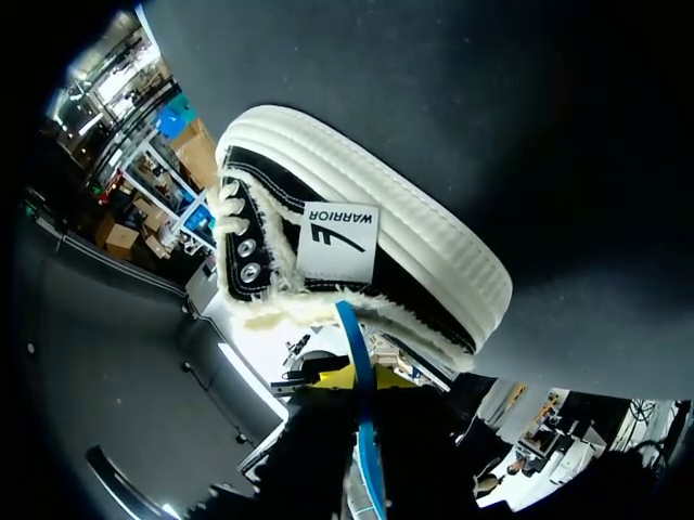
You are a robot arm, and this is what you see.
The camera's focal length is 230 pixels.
- what's the real distance pixel x=397, y=187 to pixel x=405, y=358
- approximately 1440mm
- How far is pixel x=397, y=187 from me, looking through this camera?
- approximately 101mm
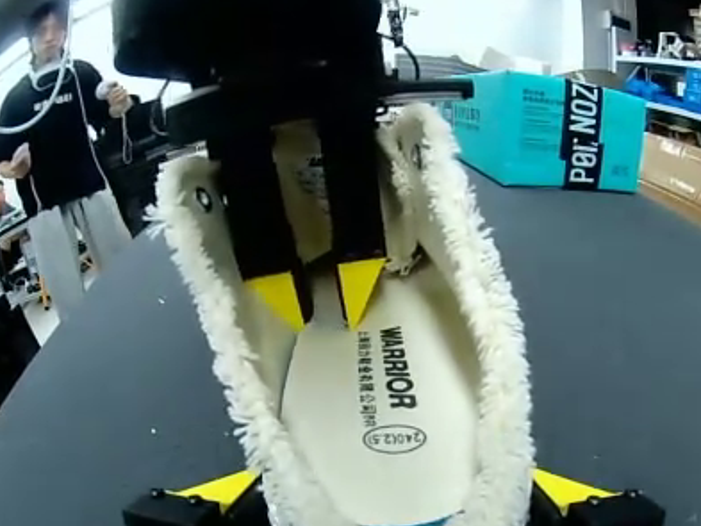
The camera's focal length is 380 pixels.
- what's the real distance pixel x=373, y=309 to pixel x=657, y=366
- approximately 143mm
- How far is pixel x=373, y=309 from me, looking through this camera?
- approximately 151mm
